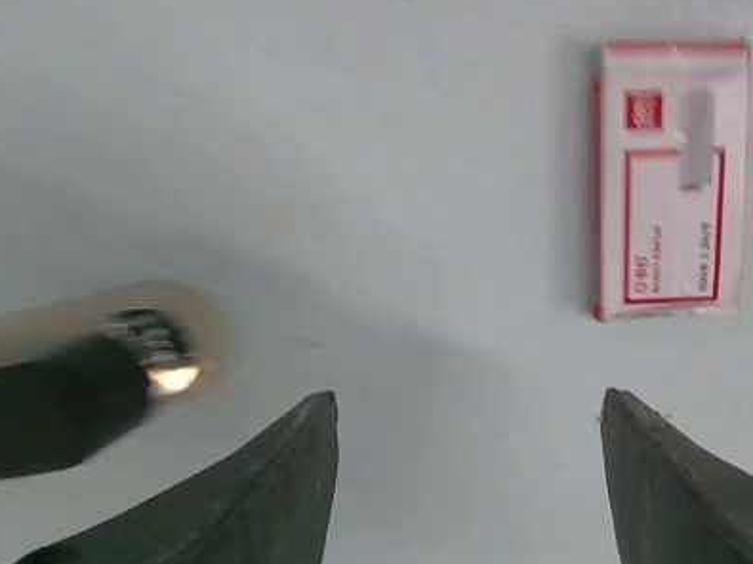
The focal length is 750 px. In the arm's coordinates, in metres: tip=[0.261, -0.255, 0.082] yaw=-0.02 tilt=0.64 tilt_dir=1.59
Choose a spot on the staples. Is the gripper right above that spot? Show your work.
Staples: at (694, 143)
Where the gripper would land: (487, 299)
Offset right in the image: about 0.057 m
Offset up in the image: about 0.046 m
Image right, in the arm's axes = (cos(yaw), sin(yaw)) = (cos(-0.02), sin(-0.02)) = (1.000, -0.020)
Image up, in the arm's axes = (-sin(yaw), cos(yaw)) = (0.020, 1.000)
Move = offset right * image right + offset up * image up = 0.057 * (1.000, -0.020) + 0.046 * (0.020, 1.000) = (0.058, 0.045) m
Goal = tip + move = (0.261, -0.255) + (0.058, 0.045) = (0.319, -0.210) m
Length of the move = sqrt(0.058^2 + 0.045^2) = 0.073 m
Lined up (within 0.02 m)? 0.073 >= 0.02, so no
